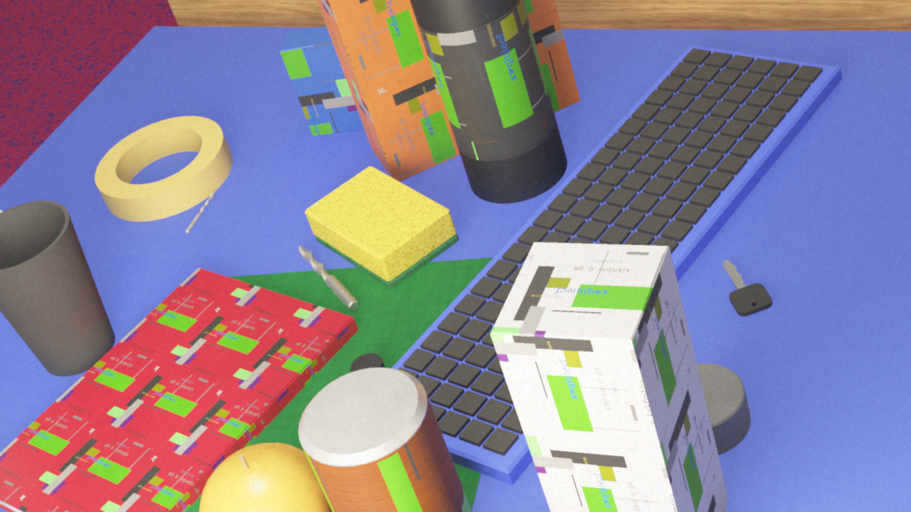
Operator: Who is nearer to the camera, the cup seen at <51, 289> or the box seen at <608, 381>?
Robot: The box
Operator: Say the depth of the key seen at <746, 294>. Answer in inches. Round it.
Robot: 40 inches
Operator: I need to know which is nearer the camera, the spot at pixel <906, 394> or the spot at pixel <319, 44>.
Robot: The spot at pixel <906, 394>
Operator: Distance from camera to the spot at pixel <788, 141> minus distance to the spot at pixel <788, 466>: what is it, in inches? Round it.
Robot: 9 inches
Operator: What's nearer the camera in this picture, the spot at pixel <132, 336> or the spot at pixel <108, 95>?
Robot: The spot at pixel <132, 336>
Operator: How far back from the lens is the spot at pixel <480, 463>, in inches? Round it.
Robot: 37 inches
Operator: Tell me the distance between the key seen at <746, 294> and the spot at pixel <906, 394>. Answer in inches. Round it.
Robot: 5 inches
